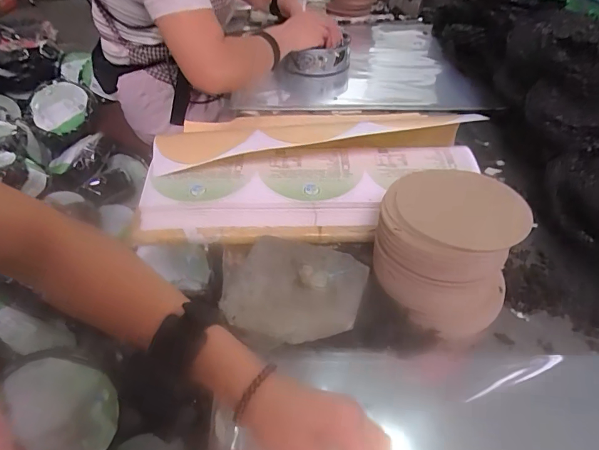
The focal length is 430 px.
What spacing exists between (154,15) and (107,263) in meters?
0.634

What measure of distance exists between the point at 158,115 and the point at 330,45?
1.429ft

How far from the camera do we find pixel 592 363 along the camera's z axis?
478mm

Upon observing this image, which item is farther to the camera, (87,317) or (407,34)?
(407,34)

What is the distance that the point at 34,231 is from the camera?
305 mm

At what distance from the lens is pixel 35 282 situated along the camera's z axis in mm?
321

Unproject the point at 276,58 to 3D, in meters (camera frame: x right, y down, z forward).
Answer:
(-0.049, -0.362, 0.943)

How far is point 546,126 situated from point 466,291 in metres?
0.404

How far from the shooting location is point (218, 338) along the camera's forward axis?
1.076 feet

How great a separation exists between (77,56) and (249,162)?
993 millimetres

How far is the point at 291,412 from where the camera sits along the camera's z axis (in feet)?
0.987

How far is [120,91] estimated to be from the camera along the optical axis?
3.426 ft

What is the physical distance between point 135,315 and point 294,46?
2.748 ft

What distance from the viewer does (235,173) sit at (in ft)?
2.053

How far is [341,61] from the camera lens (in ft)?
3.325

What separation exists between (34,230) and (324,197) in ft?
1.206

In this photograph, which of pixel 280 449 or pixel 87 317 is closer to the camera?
pixel 280 449

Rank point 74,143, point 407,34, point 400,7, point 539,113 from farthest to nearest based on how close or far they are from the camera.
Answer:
point 400,7
point 407,34
point 74,143
point 539,113

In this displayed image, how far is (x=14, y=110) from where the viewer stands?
1.162 meters

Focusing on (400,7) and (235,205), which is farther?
(400,7)

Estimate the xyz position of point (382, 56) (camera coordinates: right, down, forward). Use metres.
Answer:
(0.214, -0.435, 1.118)

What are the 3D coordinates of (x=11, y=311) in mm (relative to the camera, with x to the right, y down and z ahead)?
(-445, 134, 669)

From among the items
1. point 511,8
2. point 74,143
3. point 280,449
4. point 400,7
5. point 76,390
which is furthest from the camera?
point 400,7
